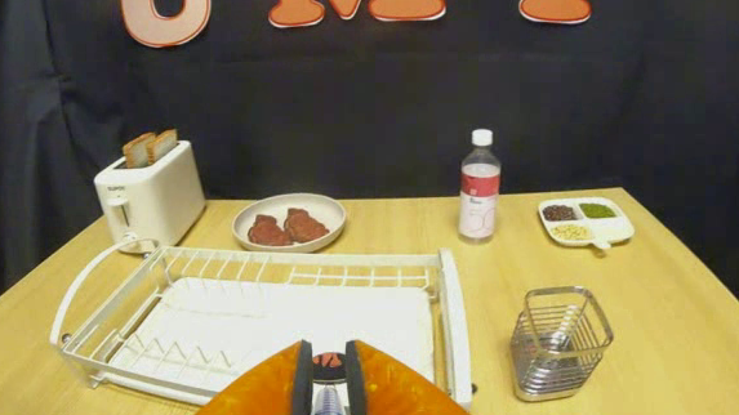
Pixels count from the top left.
Of the rack seen at x=262, y=316 and pixel x=495, y=267, which lies nearer to the camera?
A: the rack seen at x=262, y=316
B: pixel x=495, y=267
=> A
Which of the two, pixel x=39, y=334 or pixel x=630, y=84, is further from the camera?
A: pixel x=630, y=84
B: pixel x=39, y=334
=> A
How far away does pixel x=256, y=83 sit from the point where this was shot?
A: 134 cm
B: 80 cm
=> B
Which one is less deep in the scene, pixel x=574, y=396 or pixel x=106, y=7?
A: pixel x=106, y=7
B: pixel x=574, y=396
=> B
What distance is pixel x=422, y=139 from the camera at?
A: 27 cm
B: 83 cm
C: 39 cm
D: 57 cm
=> B
